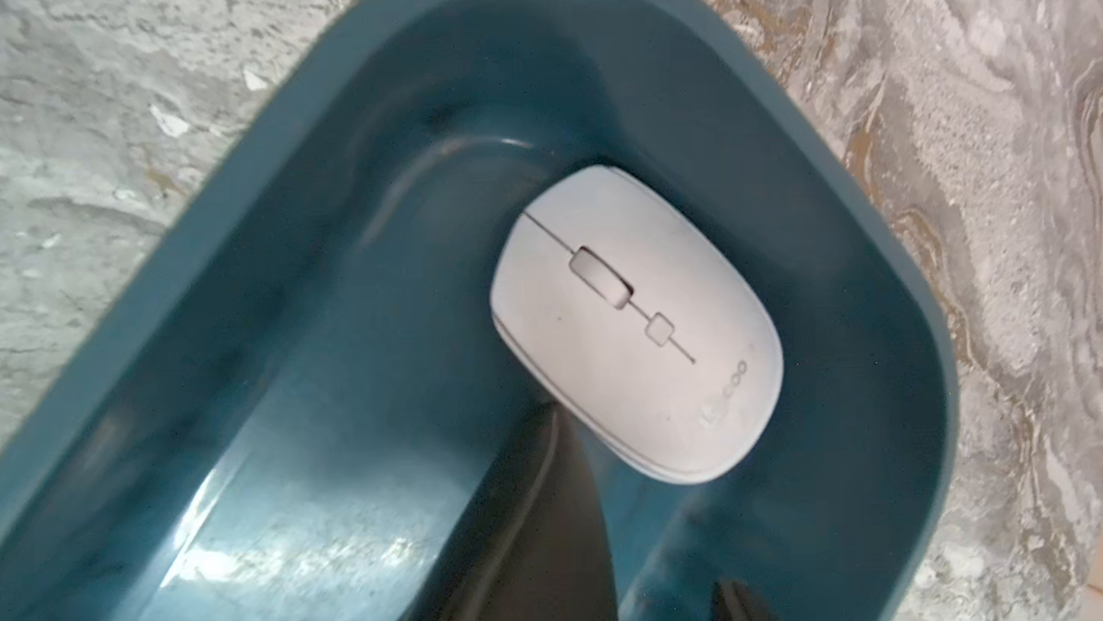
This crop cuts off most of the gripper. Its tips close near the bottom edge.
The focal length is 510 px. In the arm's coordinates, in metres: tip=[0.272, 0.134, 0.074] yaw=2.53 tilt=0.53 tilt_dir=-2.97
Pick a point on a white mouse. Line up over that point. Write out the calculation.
White mouse: at (637, 326)
Where the gripper would land: (511, 472)
Offset right in the image ≈ 0.028 m
Offset up in the image ≈ 0.044 m
Image right, in the arm's axes = (cos(yaw), sin(yaw)) = (cos(2.53), sin(2.53)) = (-0.819, 0.574)
Image up, in the arm's axes = (-sin(yaw), cos(yaw)) = (-0.574, -0.819)
Move = offset right × image right + offset up × image up = 0.028 × (-0.819, 0.574) + 0.044 × (-0.574, -0.819) = (-0.048, -0.020) m
New position = tip + move = (0.272, 0.134) + (-0.048, -0.020) = (0.224, 0.114) m
Length of the move = √((-0.048)² + (-0.020)²) = 0.052 m
Lined up before moving (within 0.02 m)? 0.052 ≥ 0.02, so no
